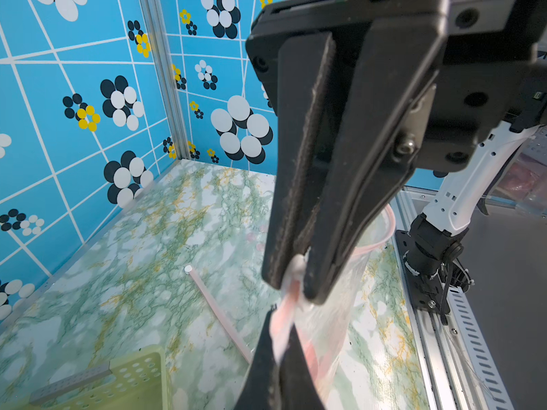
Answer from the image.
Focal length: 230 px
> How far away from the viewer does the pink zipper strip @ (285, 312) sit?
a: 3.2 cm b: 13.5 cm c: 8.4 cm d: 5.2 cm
c
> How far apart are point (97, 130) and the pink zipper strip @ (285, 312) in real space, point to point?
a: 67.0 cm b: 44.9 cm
a
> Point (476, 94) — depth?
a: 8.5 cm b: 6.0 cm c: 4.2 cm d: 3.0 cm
a
